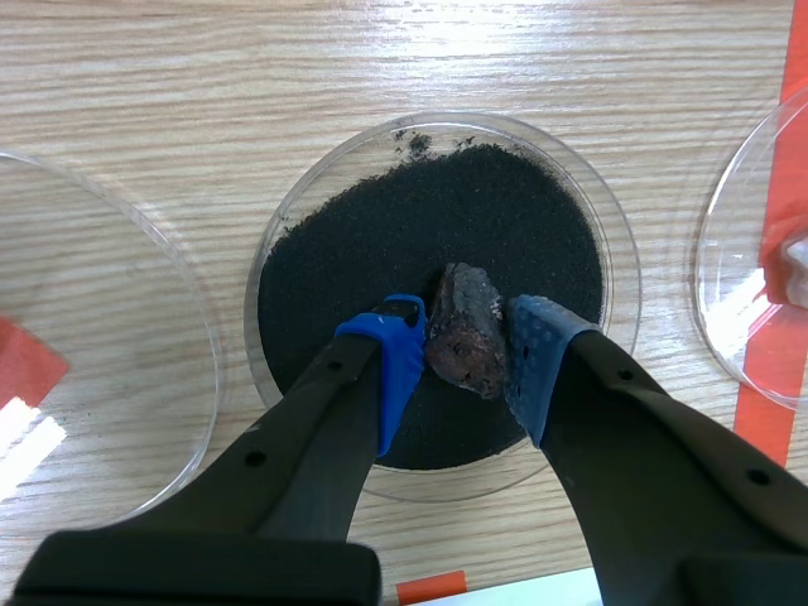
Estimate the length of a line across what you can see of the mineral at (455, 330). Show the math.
Real span ≈ 2.1 cm
Opposite edges: (428, 330), (501, 330)
Span in the image = 501 − 428 = 73 px
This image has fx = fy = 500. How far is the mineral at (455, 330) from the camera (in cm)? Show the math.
Depth = focal length × real span / span in the image = 500 × 2.1 / 73 = 14.4 cm
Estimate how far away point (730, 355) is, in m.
0.14
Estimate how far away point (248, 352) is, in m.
0.12
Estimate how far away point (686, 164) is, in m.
0.13
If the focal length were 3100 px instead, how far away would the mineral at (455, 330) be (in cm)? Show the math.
Depth = focal length × real span / span in the image = 3100 × 2.1 / 73 = 89.2 cm
